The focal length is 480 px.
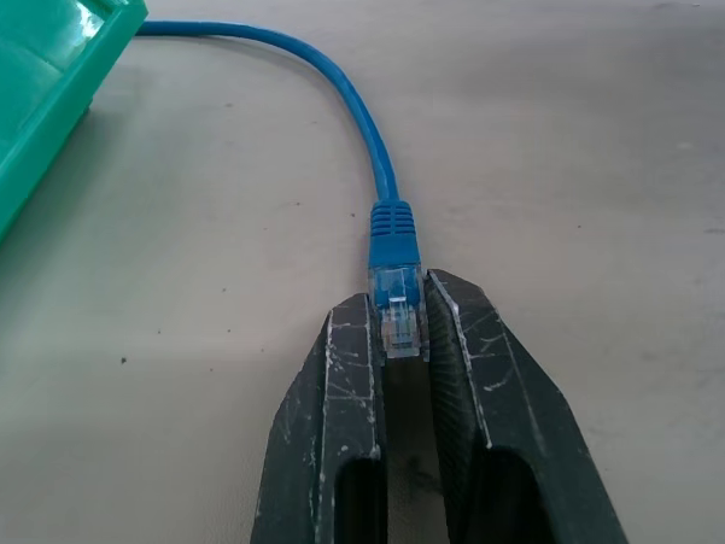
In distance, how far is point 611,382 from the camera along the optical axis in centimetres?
9.3

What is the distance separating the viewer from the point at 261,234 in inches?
4.67

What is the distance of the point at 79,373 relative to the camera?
98 millimetres

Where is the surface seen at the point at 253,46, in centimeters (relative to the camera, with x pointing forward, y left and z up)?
(17.4, 4.0, 8.3)

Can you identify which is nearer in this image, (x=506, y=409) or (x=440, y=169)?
(x=506, y=409)

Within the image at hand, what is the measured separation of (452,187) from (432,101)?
3.7 cm

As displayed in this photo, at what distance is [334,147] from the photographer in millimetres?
136

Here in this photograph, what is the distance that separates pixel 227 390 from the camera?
0.309ft

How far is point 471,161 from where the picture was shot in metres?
0.130

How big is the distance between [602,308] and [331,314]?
6.0cm

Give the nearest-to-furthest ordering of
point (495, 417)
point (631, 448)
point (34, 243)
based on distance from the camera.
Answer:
1. point (495, 417)
2. point (631, 448)
3. point (34, 243)

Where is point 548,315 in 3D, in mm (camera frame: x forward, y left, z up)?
(102, -40, -9)

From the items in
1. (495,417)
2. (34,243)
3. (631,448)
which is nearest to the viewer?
(495,417)

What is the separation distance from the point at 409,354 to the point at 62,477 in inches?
2.69

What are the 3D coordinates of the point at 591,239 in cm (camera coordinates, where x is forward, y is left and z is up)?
(11.4, -5.5, 0.8)

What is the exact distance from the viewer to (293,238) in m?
0.117

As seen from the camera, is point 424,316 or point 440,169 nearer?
point 424,316

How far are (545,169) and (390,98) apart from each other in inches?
2.07

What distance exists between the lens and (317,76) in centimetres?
16.0

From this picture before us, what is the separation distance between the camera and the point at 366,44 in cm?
17.0

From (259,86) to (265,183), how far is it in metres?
0.049

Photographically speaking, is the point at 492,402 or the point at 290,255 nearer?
the point at 492,402

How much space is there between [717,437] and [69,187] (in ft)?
0.539
